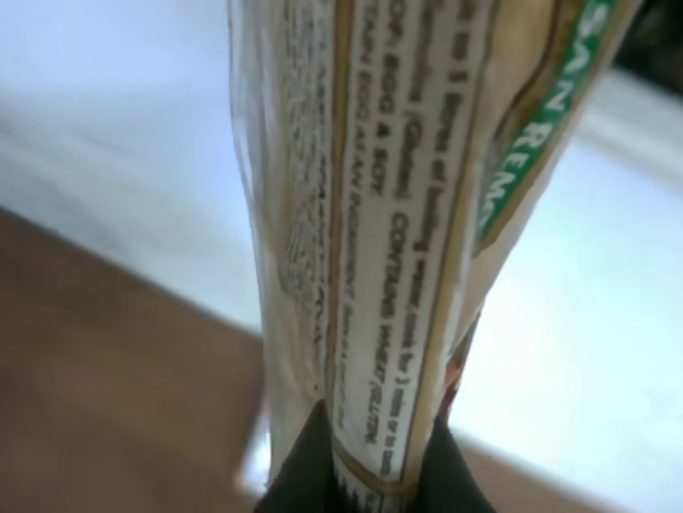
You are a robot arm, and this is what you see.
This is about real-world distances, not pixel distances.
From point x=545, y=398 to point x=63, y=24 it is 51.3 cm.
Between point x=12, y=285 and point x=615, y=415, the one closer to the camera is point x=615, y=415.
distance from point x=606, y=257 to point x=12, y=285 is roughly 55.8 cm
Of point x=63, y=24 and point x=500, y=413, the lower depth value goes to point x=63, y=24.
